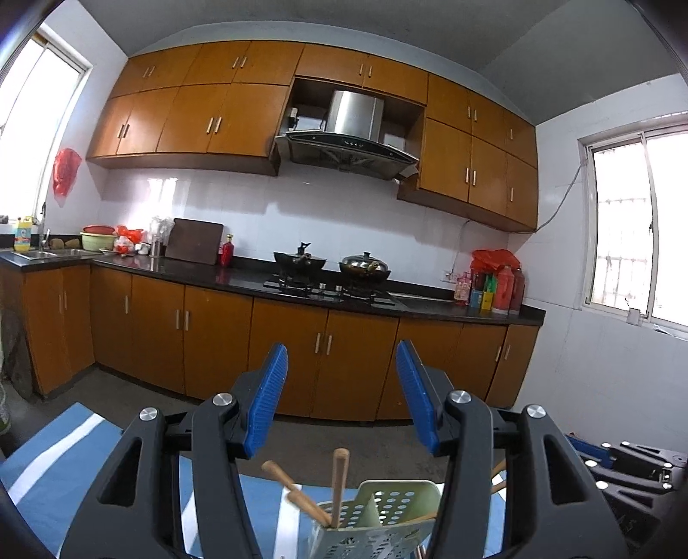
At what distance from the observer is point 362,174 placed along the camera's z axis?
6.012 feet

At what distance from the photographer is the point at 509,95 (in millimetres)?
1499

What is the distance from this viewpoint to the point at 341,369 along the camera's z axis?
1377 millimetres

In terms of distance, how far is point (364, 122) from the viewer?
150.2 centimetres

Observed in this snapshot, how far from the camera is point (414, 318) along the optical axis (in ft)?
4.603

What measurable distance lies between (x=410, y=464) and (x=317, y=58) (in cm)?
255.2

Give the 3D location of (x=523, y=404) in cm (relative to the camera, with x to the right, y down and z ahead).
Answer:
(139.9, 96.8, 153.8)

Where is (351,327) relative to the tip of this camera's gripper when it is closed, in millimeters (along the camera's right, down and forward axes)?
(42, 210, 1226)

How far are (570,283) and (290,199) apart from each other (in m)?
2.092

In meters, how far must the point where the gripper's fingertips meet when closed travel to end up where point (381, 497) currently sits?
0.242

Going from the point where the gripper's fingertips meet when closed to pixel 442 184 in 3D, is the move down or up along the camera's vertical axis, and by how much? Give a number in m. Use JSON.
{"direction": "up", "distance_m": 0.651}

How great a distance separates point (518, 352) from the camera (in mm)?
1556

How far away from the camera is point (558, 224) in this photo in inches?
58.38

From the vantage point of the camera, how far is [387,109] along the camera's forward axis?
1.631 metres

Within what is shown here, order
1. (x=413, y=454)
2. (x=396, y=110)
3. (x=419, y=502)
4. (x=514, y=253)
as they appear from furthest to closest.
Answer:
(x=514, y=253), (x=396, y=110), (x=413, y=454), (x=419, y=502)

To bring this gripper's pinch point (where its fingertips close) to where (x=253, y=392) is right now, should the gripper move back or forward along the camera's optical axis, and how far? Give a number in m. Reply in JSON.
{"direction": "back", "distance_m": 0.049}

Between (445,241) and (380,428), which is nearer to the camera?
(380,428)

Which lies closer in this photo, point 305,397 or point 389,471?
point 389,471

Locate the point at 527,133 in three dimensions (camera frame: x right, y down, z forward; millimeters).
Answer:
(1595, -1266, 1621)

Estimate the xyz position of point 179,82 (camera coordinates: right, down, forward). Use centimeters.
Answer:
(-115.0, -138.9, 121.3)

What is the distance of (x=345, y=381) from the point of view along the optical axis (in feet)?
4.562

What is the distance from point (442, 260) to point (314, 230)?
3.335 feet

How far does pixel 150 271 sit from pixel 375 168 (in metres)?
1.547

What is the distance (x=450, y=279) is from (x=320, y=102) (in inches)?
67.63

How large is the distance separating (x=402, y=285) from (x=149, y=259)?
1.843 m

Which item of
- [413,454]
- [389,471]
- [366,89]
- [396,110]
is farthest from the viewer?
[396,110]

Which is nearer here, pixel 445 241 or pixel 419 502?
pixel 419 502
